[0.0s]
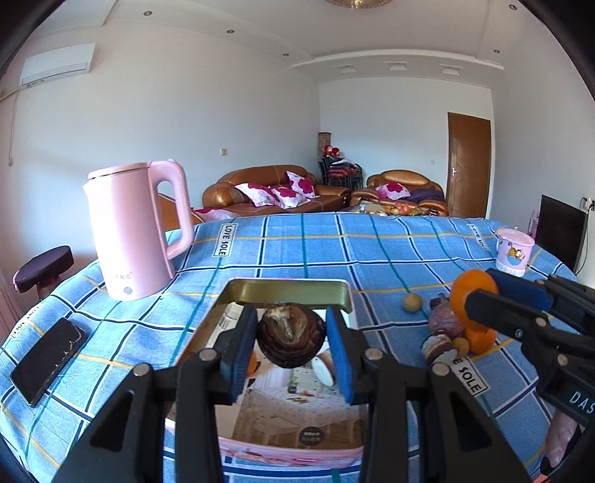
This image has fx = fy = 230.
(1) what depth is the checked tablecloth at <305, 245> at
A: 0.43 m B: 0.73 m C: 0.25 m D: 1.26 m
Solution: A
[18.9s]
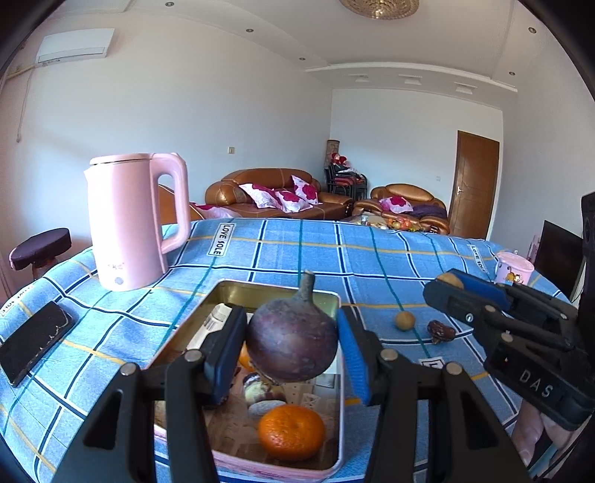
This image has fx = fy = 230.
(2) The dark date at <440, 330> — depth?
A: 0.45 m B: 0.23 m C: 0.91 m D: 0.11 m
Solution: B
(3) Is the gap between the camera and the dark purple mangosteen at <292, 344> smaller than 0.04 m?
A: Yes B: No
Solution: B
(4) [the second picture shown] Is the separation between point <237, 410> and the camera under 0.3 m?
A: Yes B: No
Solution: A
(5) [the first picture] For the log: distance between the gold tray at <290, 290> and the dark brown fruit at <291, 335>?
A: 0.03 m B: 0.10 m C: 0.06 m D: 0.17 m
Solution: D
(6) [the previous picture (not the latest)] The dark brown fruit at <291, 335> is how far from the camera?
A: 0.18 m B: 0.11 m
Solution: B
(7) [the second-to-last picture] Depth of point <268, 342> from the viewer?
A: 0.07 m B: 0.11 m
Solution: B
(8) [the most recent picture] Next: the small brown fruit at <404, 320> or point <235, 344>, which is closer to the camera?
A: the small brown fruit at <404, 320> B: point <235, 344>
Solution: B
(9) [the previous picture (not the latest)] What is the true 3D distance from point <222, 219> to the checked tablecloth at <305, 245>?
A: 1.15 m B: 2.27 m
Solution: A
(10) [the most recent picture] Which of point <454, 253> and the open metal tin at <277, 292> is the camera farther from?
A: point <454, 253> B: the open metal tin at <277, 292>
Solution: A
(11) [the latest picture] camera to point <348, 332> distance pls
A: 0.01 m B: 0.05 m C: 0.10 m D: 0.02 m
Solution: C
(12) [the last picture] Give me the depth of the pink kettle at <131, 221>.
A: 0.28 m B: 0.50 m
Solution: A
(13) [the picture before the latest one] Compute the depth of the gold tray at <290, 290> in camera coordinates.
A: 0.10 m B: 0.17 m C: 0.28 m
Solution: C
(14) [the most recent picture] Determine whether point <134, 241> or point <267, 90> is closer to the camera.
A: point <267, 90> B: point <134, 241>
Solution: B
